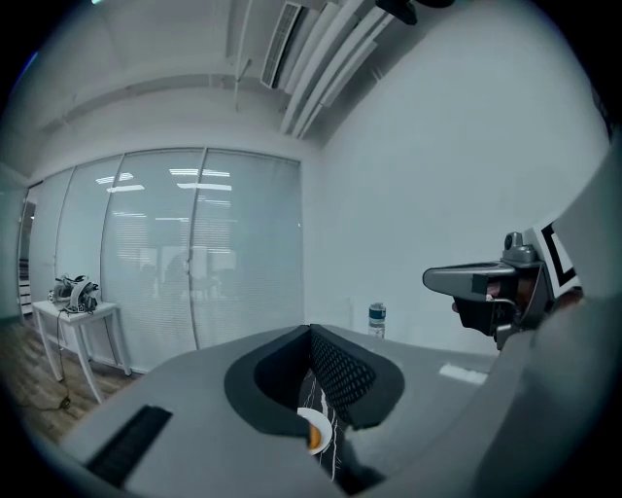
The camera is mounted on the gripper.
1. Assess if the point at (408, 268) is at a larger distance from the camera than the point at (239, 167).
no
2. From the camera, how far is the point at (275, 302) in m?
1.39
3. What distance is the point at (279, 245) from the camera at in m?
1.46
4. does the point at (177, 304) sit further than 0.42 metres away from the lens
yes
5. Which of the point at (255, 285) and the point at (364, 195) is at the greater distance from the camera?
point at (255, 285)
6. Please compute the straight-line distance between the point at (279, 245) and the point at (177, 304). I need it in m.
1.14
